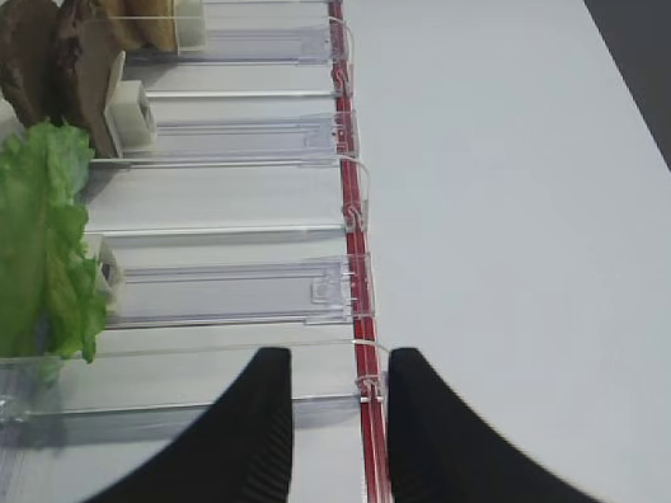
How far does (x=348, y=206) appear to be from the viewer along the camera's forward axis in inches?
14.80

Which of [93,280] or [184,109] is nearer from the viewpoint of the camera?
[93,280]

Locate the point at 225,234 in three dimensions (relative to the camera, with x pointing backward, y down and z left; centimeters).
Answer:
(-36.3, -1.0, 6.4)

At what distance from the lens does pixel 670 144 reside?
35.90 inches

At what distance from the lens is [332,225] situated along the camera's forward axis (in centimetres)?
36.6

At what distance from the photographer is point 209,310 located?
33.4 centimetres

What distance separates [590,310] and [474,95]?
18.1 centimetres

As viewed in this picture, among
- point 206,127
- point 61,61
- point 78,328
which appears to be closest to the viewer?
point 78,328

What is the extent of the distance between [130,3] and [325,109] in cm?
14.5

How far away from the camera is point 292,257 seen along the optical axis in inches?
13.91

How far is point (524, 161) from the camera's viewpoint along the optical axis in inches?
15.97

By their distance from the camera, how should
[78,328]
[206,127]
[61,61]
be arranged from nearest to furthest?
[78,328] → [61,61] → [206,127]

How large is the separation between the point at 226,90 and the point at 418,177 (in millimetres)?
154

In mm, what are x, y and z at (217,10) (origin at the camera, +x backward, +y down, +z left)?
(-503, -194, 94)

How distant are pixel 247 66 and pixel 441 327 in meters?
0.251

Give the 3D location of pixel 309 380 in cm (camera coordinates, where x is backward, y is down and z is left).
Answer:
(-30.9, 6.4, 1.3)

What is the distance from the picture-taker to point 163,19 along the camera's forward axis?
42.1 centimetres

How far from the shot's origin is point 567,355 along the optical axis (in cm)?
32.5

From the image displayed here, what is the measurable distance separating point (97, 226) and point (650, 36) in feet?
2.341

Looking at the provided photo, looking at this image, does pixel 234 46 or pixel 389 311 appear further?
pixel 234 46

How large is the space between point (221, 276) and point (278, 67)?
7.41 inches

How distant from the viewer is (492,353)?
1.061ft

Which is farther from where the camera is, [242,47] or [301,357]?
[242,47]
